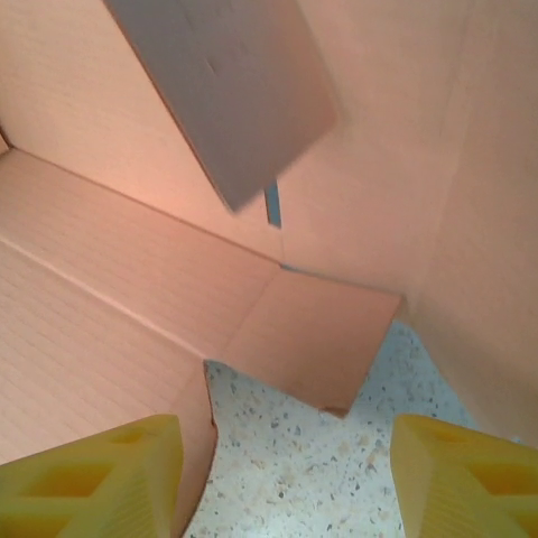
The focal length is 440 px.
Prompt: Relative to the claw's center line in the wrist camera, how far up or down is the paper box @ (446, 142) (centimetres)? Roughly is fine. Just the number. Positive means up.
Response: +6

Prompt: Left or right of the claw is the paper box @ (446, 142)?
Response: right

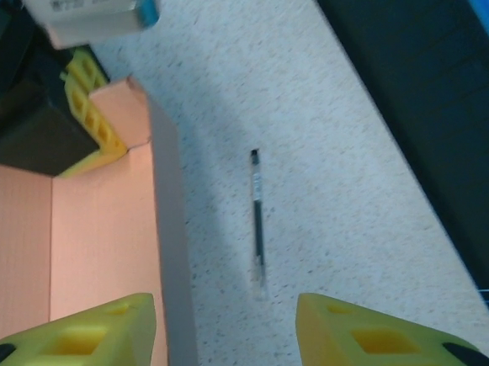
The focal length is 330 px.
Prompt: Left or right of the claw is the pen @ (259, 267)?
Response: right

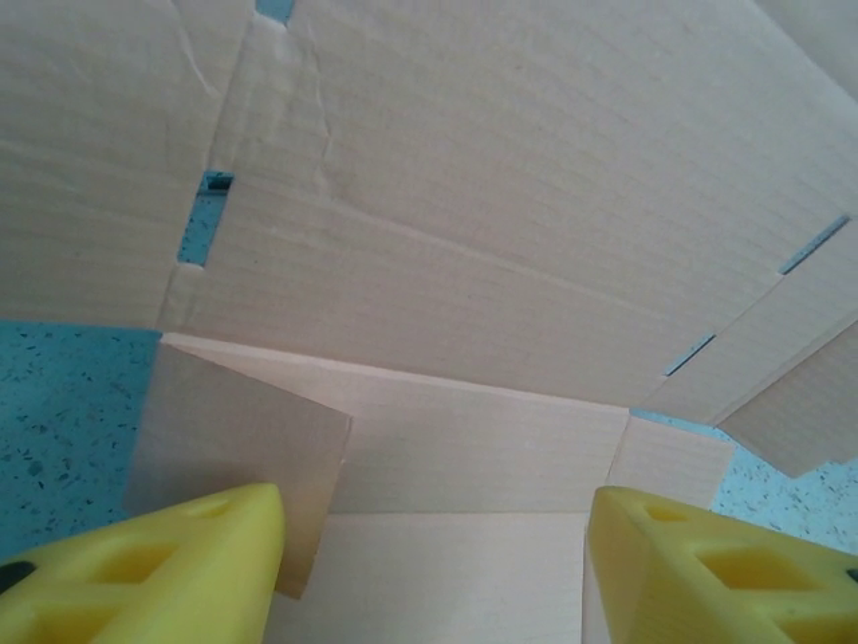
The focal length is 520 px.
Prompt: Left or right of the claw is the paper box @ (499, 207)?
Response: right

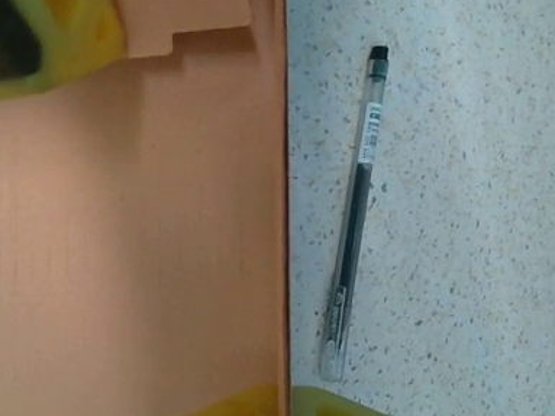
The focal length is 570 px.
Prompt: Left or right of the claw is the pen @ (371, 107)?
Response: right

